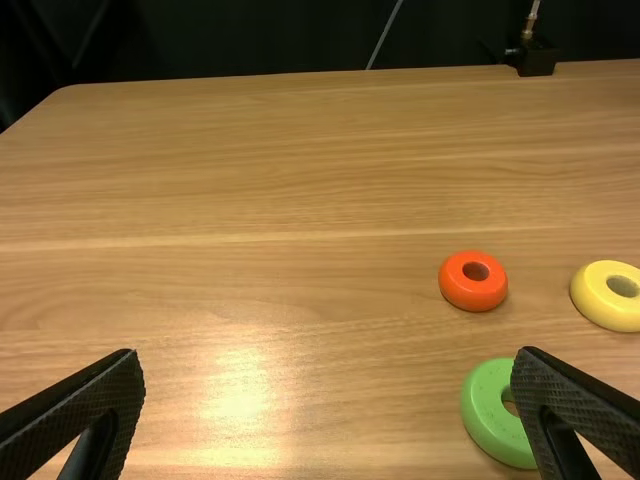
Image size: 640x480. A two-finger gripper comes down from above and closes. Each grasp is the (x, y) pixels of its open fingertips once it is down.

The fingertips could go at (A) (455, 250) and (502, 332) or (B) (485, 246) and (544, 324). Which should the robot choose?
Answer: A

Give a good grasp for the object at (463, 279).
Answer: [[422, 273], [521, 305]]

